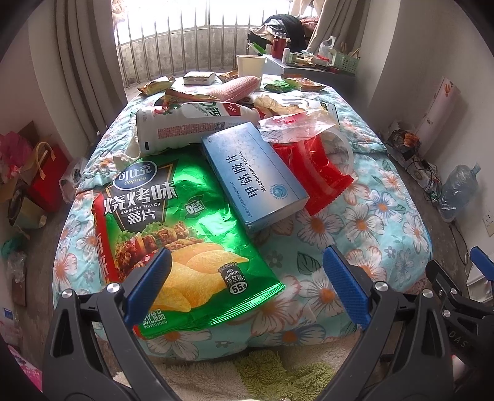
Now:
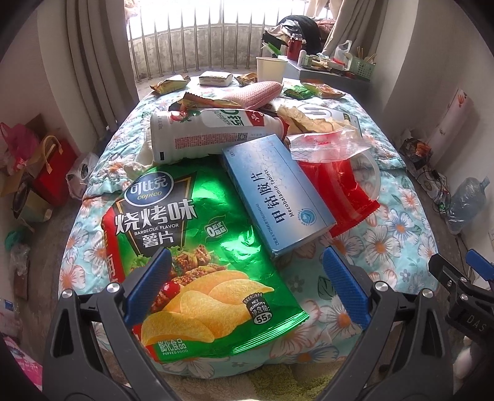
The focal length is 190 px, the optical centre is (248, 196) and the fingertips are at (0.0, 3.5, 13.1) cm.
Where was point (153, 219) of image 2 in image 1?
[138, 199]
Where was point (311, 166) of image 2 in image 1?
[284, 148]
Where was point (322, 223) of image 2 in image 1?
[294, 197]
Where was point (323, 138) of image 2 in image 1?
[290, 117]
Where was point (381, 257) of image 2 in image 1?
[362, 234]
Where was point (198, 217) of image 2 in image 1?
[178, 196]
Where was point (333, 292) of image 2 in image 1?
[314, 268]
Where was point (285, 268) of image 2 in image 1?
[263, 244]
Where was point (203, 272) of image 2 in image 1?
[182, 245]
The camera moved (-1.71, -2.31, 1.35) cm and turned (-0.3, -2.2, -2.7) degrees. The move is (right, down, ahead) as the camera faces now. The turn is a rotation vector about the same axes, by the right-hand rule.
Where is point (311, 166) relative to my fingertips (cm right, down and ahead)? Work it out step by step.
Same point in image 1: (284, 148)
Lens distortion: small
With the camera's turn undone = (284, 148) rotated by (0.3, 2.2, 2.7) degrees = (294, 148)
Parallax in y = 148 - 166 = -18 px
Pixels from centre = 148 - 196 = -48 px
Depth = (focal length * move down - pixels from centre * move ahead) / parallax = (190 * (-2.31) - (-48) * 1.35) / (-18) = (-438.9 - (-64.8)) / (-18) = -374.1 / (-18) = 20.8 cm
Right of the camera ≈ 7.2 cm
Down from the camera ≈ -3.4 cm
From the fingertips = (right, down, depth) - fingertips = (7.2, -3.4, 20.8) - (0.0, 3.5, 13.1) = (7.2, -6.9, 7.7) cm
Would the fingertips close on that exact spot? no
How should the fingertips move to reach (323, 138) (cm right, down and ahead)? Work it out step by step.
Same point in image 1: (290, 117)
Lens distortion: too large to triangulate
Depth by eye ≈ 15.9 cm
Right of the camera ≈ 6.9 cm
Down from the camera ≈ -5.3 cm
From the fingertips = (right, down, depth) - fingertips = (6.9, -5.3, 15.9) - (0.0, 3.5, 13.1) = (6.9, -8.8, 2.8) cm
Would the fingertips close on that exact spot? no
